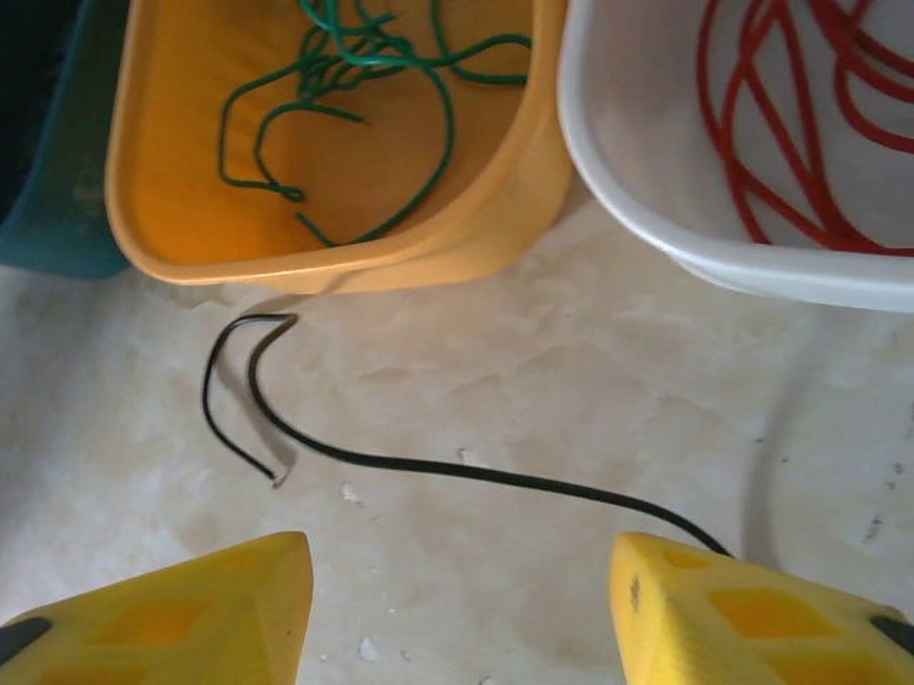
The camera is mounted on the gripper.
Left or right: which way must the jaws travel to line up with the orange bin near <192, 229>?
left

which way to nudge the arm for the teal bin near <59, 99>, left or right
left

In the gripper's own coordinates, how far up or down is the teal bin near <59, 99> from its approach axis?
up: 6.6 cm

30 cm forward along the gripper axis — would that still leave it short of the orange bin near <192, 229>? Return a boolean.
false

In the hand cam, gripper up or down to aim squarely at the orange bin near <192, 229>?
up

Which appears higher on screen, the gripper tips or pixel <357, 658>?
the gripper tips

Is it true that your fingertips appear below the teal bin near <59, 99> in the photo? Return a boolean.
true

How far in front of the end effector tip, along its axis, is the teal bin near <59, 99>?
17.0 cm

